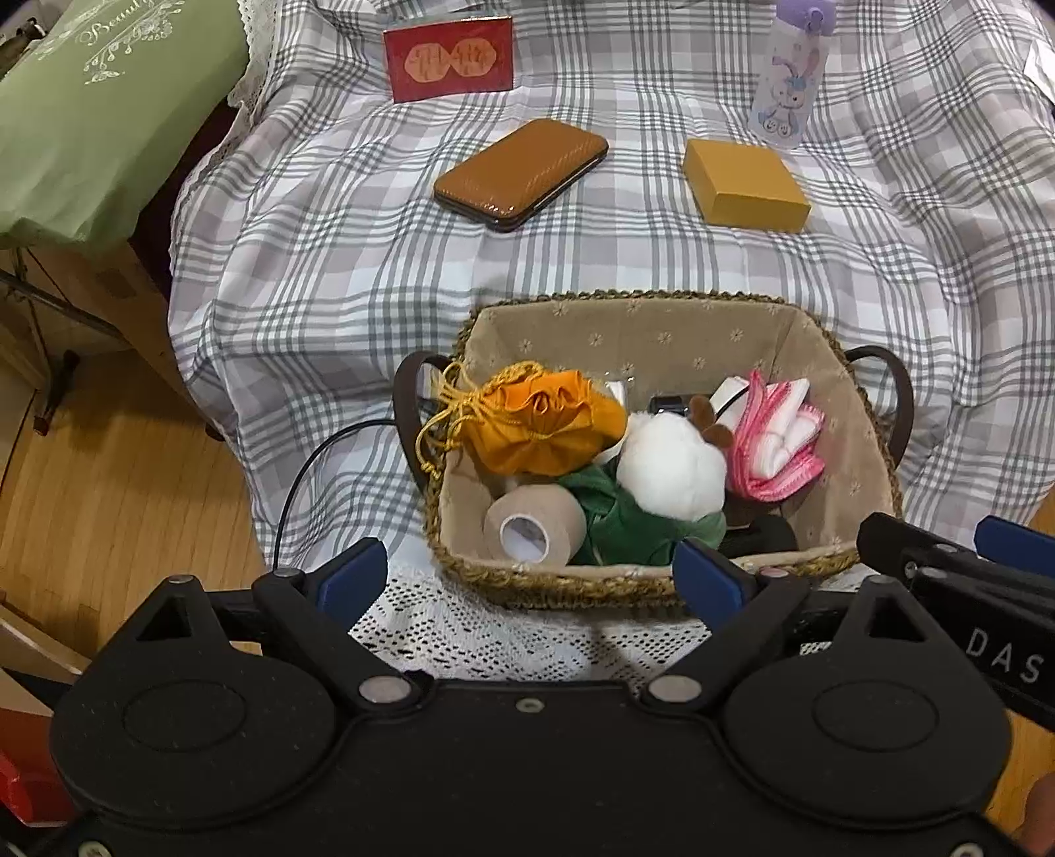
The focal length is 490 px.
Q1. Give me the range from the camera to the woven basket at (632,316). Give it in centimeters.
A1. Roughly 30.1 centimeters from the viewpoint.

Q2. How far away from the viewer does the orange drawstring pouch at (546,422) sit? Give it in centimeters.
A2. About 20.9 centimeters.

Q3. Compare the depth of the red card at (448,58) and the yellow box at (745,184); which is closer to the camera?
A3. The yellow box, by the look of it.

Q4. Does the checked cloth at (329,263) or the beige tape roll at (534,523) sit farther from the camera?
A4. That's the checked cloth.

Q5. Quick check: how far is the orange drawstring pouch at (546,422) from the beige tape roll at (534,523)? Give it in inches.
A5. approx 2.2 inches

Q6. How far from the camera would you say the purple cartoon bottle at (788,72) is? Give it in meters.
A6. 0.332 meters, roughly.

